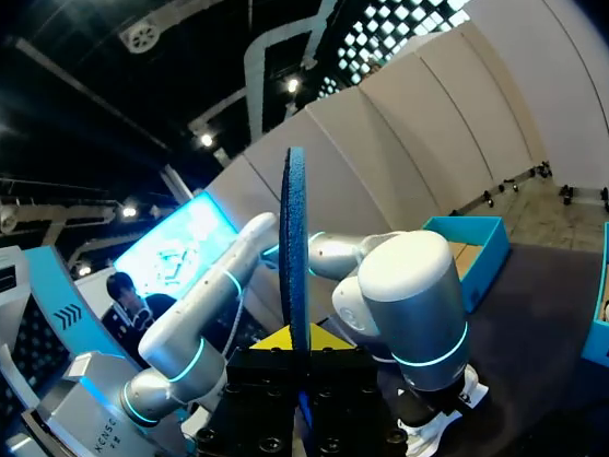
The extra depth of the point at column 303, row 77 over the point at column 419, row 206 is 8.1ft.
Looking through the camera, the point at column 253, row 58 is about 12.1ft away.
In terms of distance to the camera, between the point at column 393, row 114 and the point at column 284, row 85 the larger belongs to the point at column 284, row 85.
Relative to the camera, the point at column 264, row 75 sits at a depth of 14.3ft.
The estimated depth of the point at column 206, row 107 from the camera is 14.2ft.
